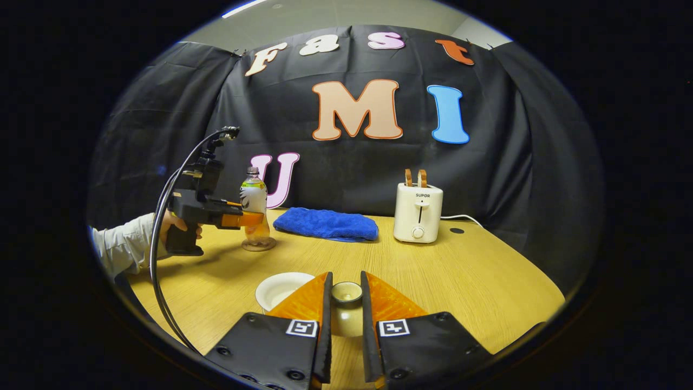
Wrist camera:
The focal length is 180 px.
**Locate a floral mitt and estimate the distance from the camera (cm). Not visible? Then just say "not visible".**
not visible

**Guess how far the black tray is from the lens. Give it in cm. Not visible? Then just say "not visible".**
not visible

